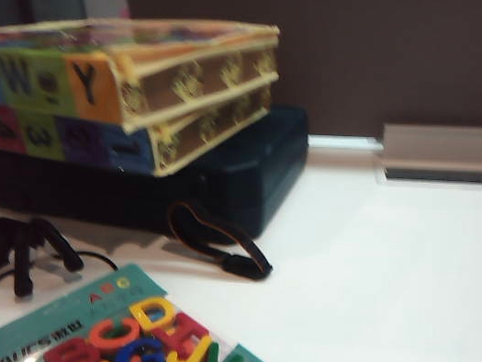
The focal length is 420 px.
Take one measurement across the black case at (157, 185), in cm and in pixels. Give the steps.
Physical span ≈ 39.2 cm
Edge pixels: (3, 206), (303, 166)
Span in pixels = √((303 − 3)² + (206 − 166)²) = 303 px
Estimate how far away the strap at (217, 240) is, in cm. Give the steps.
Physical span ≈ 12.0 cm
Edge pixels: (168, 209), (269, 273)
Span in pixels = √((269 − 168)² + (273 − 209)²) = 120 px
Distance = focal length × physical span ÷ span in pixels = 420 × 12.0 ÷ 120 = 42.0 cm
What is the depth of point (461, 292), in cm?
38.3
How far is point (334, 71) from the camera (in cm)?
67.5
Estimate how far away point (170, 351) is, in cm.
26.4
